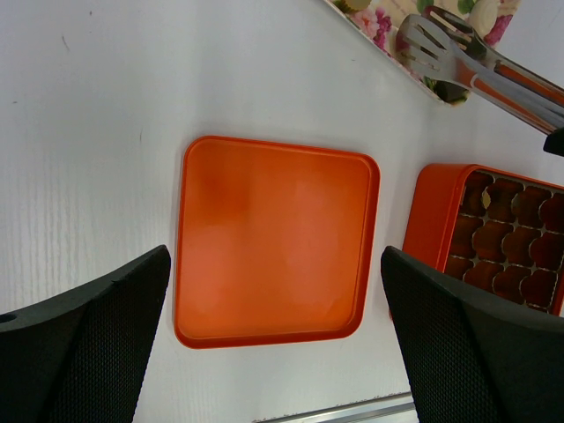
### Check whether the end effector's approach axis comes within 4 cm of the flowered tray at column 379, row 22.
no

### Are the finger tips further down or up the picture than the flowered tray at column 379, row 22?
down

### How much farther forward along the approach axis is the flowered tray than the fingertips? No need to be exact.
26 cm

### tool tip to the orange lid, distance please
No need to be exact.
17 cm

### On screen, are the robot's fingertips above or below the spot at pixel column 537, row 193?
below

